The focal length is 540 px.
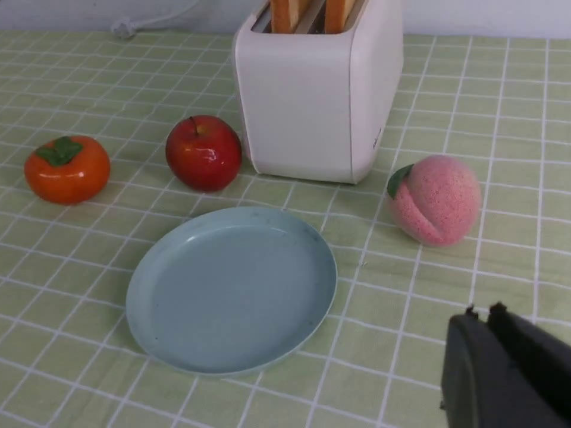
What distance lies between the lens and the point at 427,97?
67.1 cm

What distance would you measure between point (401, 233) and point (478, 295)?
0.093 m

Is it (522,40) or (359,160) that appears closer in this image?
(359,160)

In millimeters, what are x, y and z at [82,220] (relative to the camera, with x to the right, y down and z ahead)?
(-221, 8, 586)

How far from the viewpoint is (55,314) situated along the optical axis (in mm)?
495

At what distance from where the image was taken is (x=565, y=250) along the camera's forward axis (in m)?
0.477

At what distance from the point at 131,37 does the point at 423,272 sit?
2.250ft

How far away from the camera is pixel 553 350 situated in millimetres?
94

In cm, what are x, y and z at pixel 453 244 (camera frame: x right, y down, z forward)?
(15.3, 2.8, 49.7)

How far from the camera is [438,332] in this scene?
433mm

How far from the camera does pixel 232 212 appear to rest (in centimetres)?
53.6

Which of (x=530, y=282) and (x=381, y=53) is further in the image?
(x=381, y=53)

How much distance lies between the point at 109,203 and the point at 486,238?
396mm

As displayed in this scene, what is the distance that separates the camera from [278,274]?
49.1cm

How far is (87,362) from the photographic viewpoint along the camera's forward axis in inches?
17.82

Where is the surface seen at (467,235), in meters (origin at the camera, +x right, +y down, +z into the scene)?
(0.168, 0.020, 0.503)

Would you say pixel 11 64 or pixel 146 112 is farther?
pixel 11 64

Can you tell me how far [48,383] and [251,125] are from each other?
0.292m

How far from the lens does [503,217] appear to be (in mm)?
514

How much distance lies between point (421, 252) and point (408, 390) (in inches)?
5.40

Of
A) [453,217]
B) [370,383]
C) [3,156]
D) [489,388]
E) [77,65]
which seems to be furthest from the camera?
[77,65]

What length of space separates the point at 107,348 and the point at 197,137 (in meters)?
0.222

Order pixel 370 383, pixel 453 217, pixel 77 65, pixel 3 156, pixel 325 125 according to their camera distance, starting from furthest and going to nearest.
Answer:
pixel 77 65 → pixel 3 156 → pixel 325 125 → pixel 453 217 → pixel 370 383
